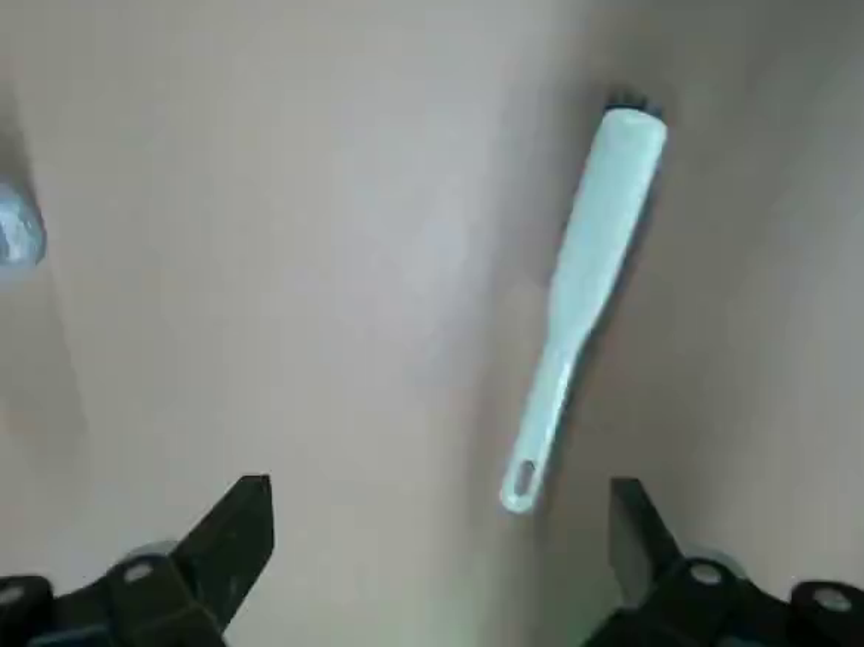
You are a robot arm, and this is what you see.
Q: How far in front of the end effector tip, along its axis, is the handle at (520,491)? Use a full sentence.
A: The handle at (520,491) lies ahead of the gripper tips, along the gripper axis, by 233 millimeters.
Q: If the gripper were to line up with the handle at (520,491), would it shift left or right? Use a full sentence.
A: The lateral correction needed for the handle at (520,491) is to the right.
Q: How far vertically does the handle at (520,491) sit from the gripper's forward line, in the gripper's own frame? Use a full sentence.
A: In the tool frame, the up-or-down offset from the tool line to the handle at (520,491) is 113 millimeters down.
